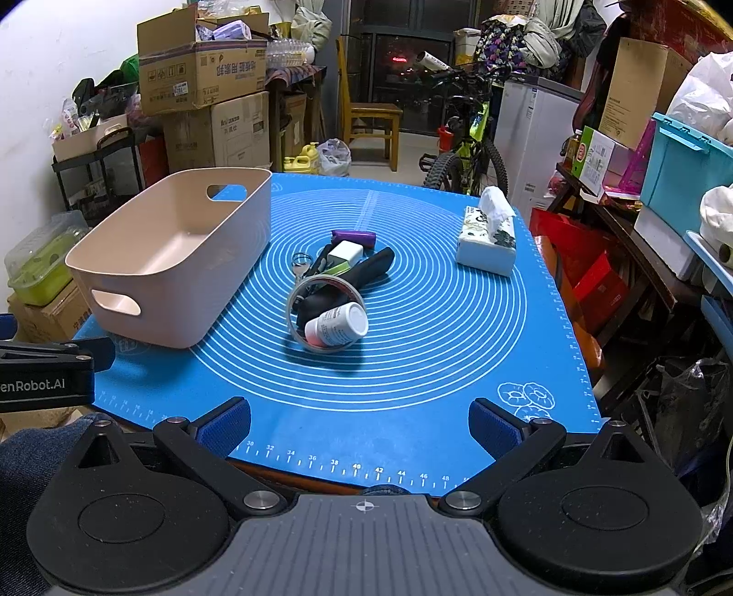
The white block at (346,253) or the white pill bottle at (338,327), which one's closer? Looks like the white pill bottle.
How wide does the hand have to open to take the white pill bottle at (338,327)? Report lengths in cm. Looks like 3.9 centimeters.
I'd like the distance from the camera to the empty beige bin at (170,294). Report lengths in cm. Depth: 29.6 centimeters.
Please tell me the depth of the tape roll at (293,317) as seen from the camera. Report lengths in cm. 38.2 centimeters, roughly.
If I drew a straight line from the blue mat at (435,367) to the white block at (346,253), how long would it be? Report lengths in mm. ~216 millimeters
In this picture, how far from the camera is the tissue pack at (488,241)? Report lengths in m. Close to 0.486 meters.
